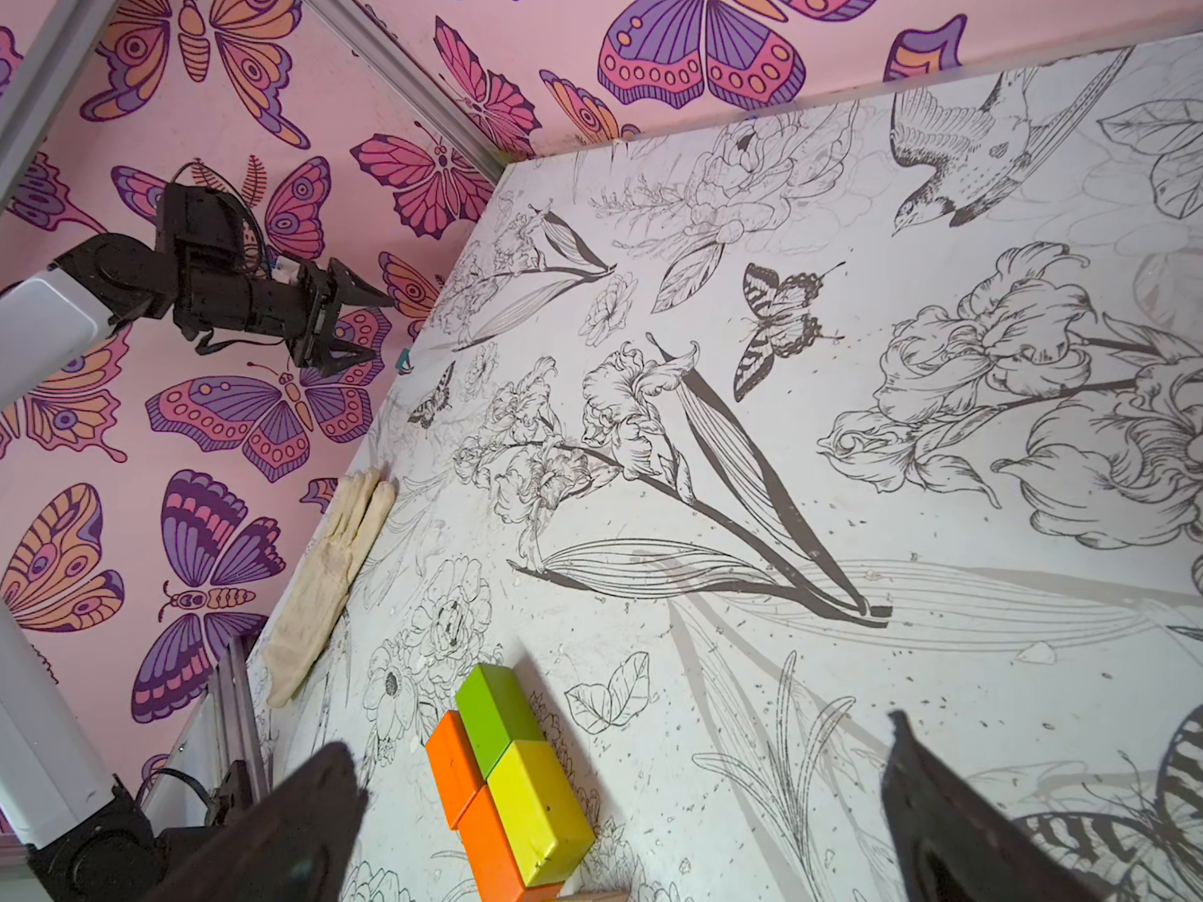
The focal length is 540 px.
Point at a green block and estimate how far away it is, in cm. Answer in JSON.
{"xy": [488, 701], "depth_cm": 33.3}
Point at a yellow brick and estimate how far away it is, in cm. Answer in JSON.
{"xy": [546, 826], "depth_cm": 27.3}
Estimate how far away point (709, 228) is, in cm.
40.5
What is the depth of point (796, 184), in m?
0.36
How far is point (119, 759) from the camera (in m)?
0.71
